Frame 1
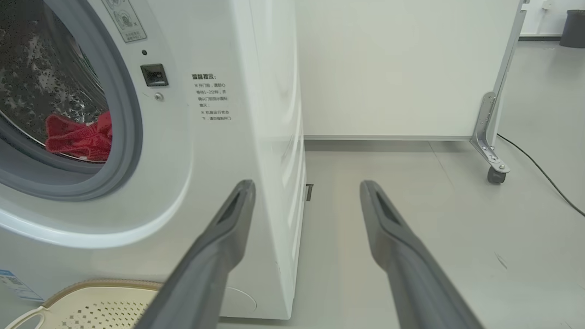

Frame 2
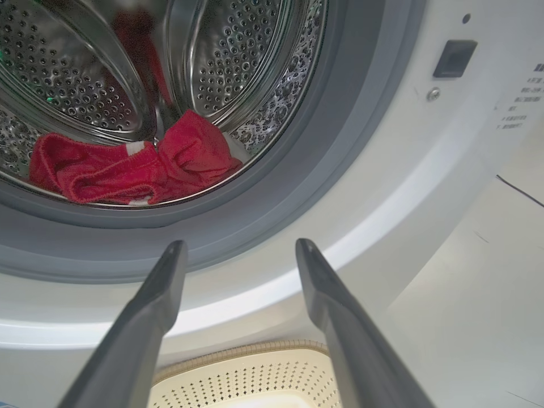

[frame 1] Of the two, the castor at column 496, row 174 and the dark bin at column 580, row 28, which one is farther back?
The dark bin
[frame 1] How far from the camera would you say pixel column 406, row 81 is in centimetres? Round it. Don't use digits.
Seventy-eight centimetres
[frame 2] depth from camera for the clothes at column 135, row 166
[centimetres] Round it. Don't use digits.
Twenty-four centimetres
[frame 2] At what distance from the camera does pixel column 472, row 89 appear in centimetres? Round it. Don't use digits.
Eighteen centimetres
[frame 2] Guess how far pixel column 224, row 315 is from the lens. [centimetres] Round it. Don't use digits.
Twenty-seven centimetres
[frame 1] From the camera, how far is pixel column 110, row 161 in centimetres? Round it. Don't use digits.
Thirty-one centimetres
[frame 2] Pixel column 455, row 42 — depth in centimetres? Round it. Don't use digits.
Sixteen centimetres
